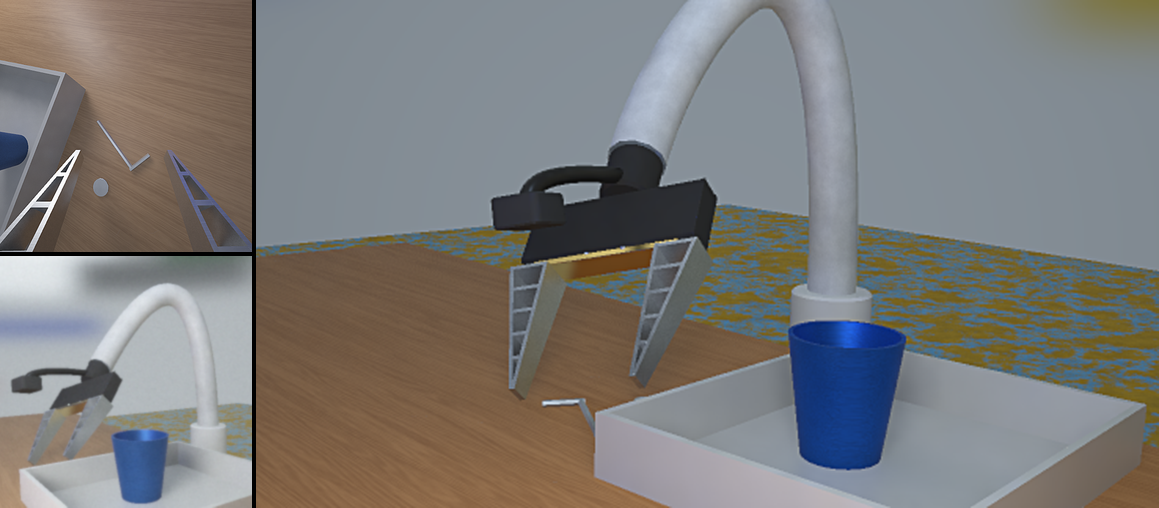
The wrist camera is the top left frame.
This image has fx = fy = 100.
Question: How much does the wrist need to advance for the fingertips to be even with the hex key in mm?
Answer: 12

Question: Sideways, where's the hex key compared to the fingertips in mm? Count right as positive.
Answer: -5

